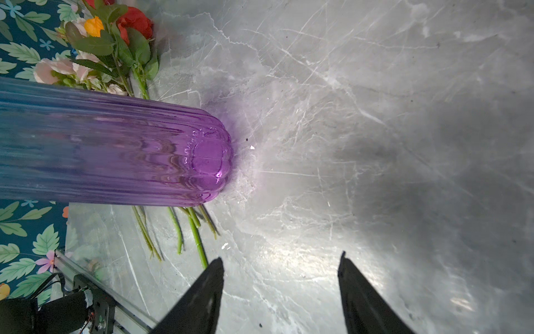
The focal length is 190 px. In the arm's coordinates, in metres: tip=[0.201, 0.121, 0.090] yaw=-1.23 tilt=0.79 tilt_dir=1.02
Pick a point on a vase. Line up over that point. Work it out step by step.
Vase: at (89, 146)
Where the gripper would land: (326, 233)
Gap right in the picture ≈ -0.137 m
Gap up in the picture ≈ 0.066 m
Picture right, in the arm's axes = (cos(yaw), sin(yaw)) = (cos(-1.23), sin(-1.23)) = (0.334, -0.942)
Picture up, in the arm's axes = (-sin(yaw), cos(yaw)) = (0.942, 0.334)
Move = gap right * picture right + gap up * picture up = -0.137 * (0.334, -0.942) + 0.066 * (0.942, 0.334) = (0.016, 0.151) m
Target = tip + move = (0.201, 0.121) + (0.016, 0.151) = (0.217, 0.272) m
Distance to move = sqrt(0.016^2 + 0.151^2) = 0.152 m
Lined up before moving (within 0.02 m)? 0.152 >= 0.02, so no
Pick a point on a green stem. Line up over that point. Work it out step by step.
Green stem: at (171, 211)
Where the gripper would land: (326, 233)
Gap right in the picture ≈ -0.229 m
Gap up in the picture ≈ 0.004 m
Picture right, in the arm's axes = (cos(yaw), sin(yaw)) = (cos(-1.23), sin(-1.23)) = (0.334, -0.942)
Picture up, in the arm's axes = (-sin(yaw), cos(yaw)) = (0.942, 0.334)
Move = gap right * picture right + gap up * picture up = -0.229 * (0.334, -0.942) + 0.004 * (0.942, 0.334) = (-0.073, 0.217) m
Target = tip + move = (0.201, 0.121) + (-0.073, 0.217) = (0.128, 0.338) m
Distance to move = sqrt((-0.073)^2 + 0.217^2) = 0.229 m
Lined up before moving (within 0.02 m)? 0.229 >= 0.02, so no
